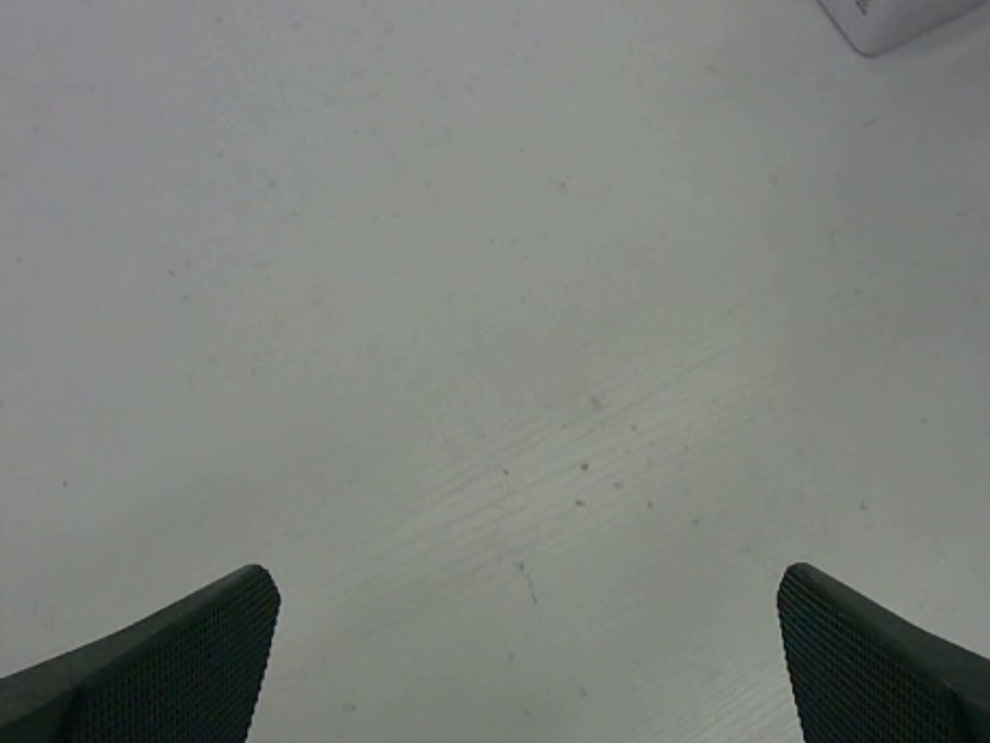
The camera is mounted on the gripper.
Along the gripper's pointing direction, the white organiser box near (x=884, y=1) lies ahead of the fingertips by 35 cm.
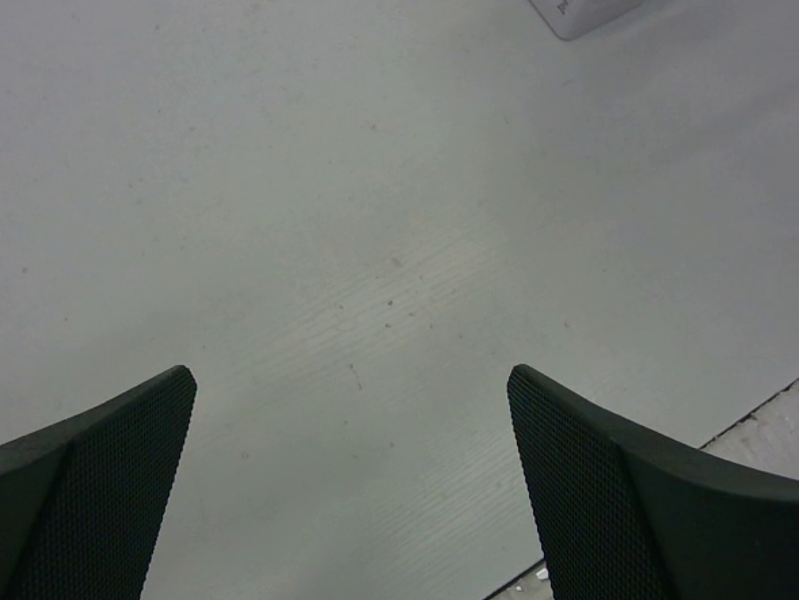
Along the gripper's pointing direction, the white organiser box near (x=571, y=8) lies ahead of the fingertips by 35 cm.
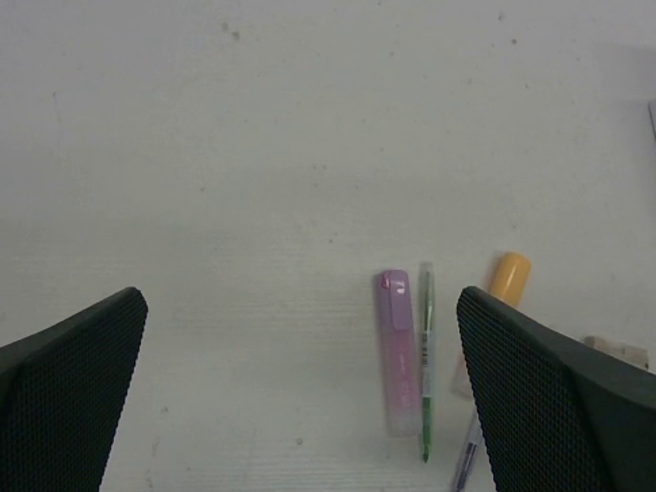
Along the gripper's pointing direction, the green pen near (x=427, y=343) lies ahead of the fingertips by 12 cm.
